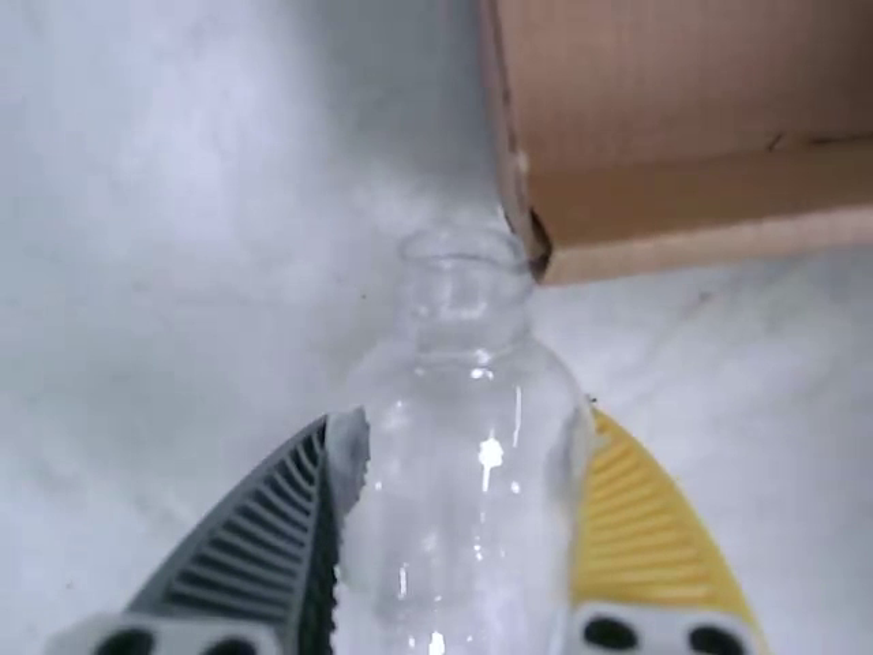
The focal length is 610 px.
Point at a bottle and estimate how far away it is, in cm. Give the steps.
Position in the image: (495, 572)
Opposite edges: (370, 439), (585, 451)
Size in pixels = √((585 - 370)² + (451 - 439)²) = 215 px
Real size ≈ 4.7 cm
Depth = focal length × real size / size in pixels = 610 × 4.7 / 215 = 13.3 cm
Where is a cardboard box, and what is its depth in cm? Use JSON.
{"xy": [677, 133], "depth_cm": 13.0}
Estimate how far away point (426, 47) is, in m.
0.127
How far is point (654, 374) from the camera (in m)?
0.147
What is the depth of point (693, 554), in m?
0.112
